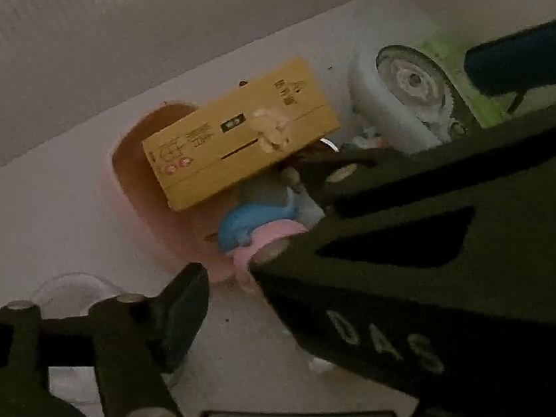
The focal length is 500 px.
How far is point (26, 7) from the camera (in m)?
0.164
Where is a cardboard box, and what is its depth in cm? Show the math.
Location: (242, 133)
Edge pixels: (157, 178), (320, 91)
Size in pixels = sqrt((320 - 157)^2 + (178 - 91)^2) = 185 px
Physical size ≈ 6.8 cm
Distance = focal length * physical size / size in pixels = 500 * 6.8 / 185 = 18.4 cm
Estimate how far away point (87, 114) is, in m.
0.230
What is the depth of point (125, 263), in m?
0.203
